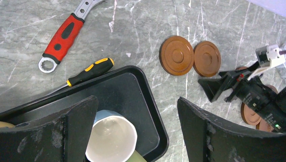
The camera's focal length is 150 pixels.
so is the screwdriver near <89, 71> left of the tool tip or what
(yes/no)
yes
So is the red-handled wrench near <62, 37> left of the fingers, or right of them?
Left, judging by the image.
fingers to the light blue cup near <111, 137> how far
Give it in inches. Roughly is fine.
I'd put it at 8 inches.
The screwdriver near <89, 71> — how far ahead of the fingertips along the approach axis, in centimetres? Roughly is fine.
Approx. 13 centimetres.
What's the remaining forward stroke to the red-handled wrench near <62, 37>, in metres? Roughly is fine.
Still 0.17 metres.
